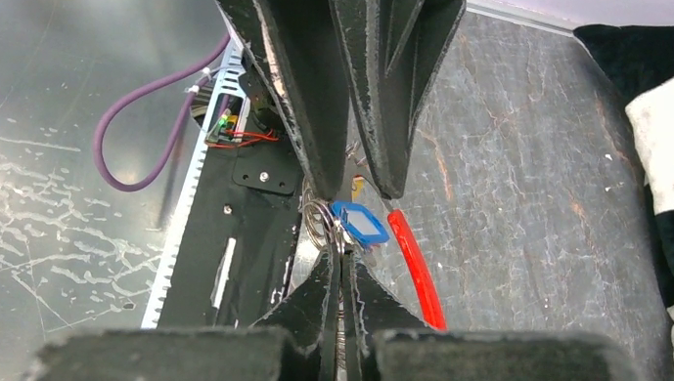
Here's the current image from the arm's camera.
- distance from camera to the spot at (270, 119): 46.0 cm.
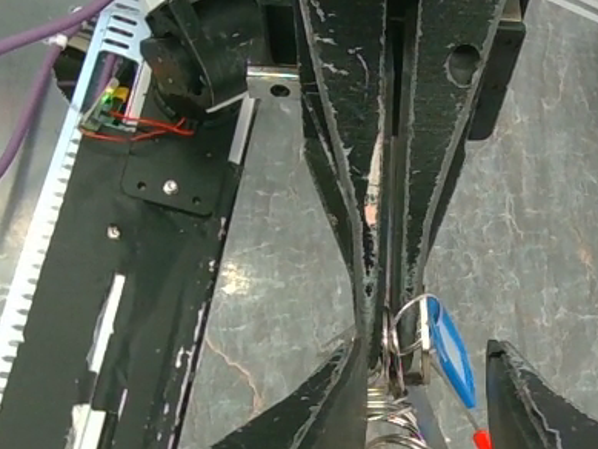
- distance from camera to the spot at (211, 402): 50.9 cm.
